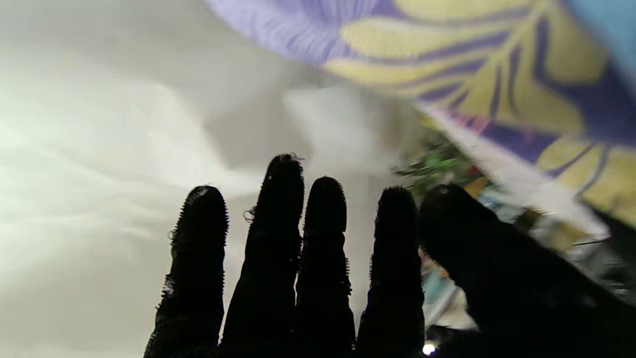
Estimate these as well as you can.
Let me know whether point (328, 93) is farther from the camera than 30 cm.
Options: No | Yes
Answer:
Yes
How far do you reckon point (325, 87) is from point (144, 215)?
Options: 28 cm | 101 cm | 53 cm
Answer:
53 cm
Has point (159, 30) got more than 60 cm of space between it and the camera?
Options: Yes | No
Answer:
No
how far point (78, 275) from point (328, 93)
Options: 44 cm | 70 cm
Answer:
70 cm
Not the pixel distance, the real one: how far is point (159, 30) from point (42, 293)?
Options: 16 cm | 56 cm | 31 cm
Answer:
56 cm
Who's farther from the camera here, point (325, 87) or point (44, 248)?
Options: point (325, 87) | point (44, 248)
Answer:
point (325, 87)
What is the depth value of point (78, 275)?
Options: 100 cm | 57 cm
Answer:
57 cm
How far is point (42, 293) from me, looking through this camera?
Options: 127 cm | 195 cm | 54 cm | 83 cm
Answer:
54 cm
